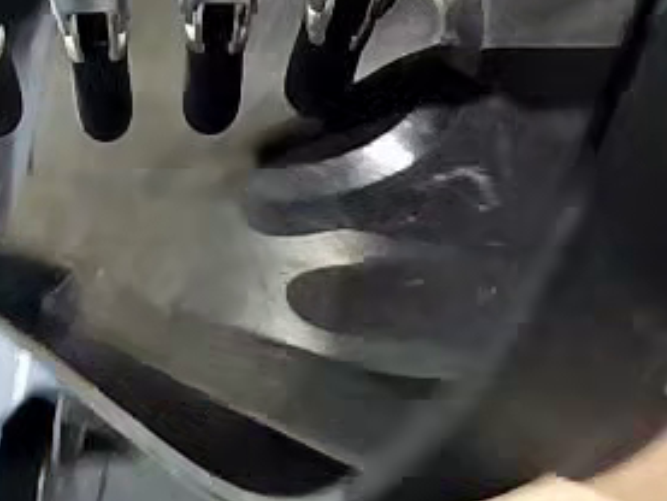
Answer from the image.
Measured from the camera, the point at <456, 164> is 6 inches away.
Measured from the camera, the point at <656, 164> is 4 inches away.
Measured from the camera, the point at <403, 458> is 5 inches away.
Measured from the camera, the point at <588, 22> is 5 inches away.
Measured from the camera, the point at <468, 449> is 5 inches away.
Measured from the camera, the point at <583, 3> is 6 inches away.
